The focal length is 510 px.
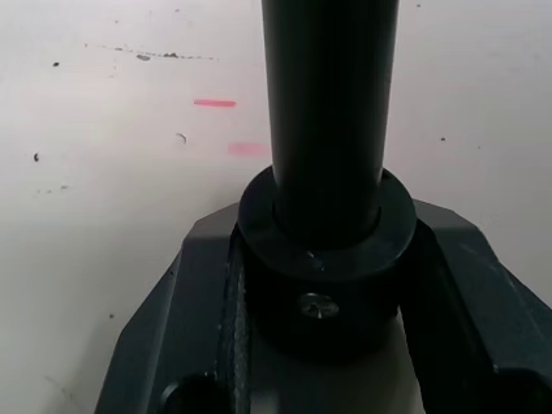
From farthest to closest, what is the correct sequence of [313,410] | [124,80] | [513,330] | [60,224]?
[124,80]
[60,224]
[313,410]
[513,330]

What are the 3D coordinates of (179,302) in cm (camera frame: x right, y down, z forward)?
(-1.2, 1.2, 6.6)

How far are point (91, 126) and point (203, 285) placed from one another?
0.256 ft

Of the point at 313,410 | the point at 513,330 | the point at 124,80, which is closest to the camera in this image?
the point at 513,330

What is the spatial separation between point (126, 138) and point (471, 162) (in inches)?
3.30

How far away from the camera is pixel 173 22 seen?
0.156m

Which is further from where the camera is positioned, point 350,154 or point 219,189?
point 219,189

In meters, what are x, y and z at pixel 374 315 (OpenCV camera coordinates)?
(0.015, 0.017, 0.080)

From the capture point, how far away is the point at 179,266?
7.2 centimetres

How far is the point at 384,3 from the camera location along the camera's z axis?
0.192ft

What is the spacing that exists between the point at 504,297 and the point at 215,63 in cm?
10.6

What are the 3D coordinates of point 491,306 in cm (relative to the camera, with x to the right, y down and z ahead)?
(2.7, 1.2, 6.5)

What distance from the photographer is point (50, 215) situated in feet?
0.365

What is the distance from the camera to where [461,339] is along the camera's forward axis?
0.211 feet

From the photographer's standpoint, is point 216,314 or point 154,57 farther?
point 154,57

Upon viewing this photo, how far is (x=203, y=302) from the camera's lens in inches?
2.56

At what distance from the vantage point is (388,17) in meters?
0.060

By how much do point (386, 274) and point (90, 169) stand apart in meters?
0.077

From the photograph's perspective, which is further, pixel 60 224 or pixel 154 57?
pixel 154 57

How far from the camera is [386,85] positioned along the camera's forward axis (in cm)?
6.5

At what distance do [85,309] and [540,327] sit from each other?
76 mm

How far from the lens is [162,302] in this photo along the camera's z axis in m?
0.069
